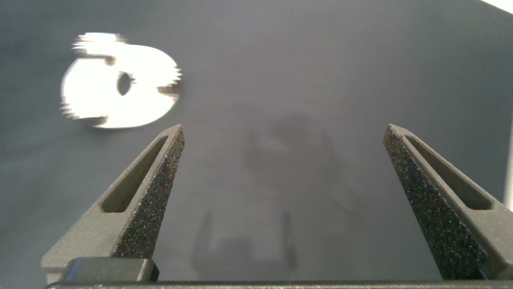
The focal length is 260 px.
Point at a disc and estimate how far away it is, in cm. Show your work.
Location: (105, 88)
Edge pixels: (68, 69), (175, 101)
Span in the image = sqrt((175 - 68)^2 + (101 - 69)^2) = 112 px
Actual span: about 16.5 cm
Distance = focal length * actual span / span in the image = 260 * 16.5 / 112 = 38.3 cm
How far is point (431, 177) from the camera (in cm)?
8.9
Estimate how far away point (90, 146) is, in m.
0.356
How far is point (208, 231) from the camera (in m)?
0.337
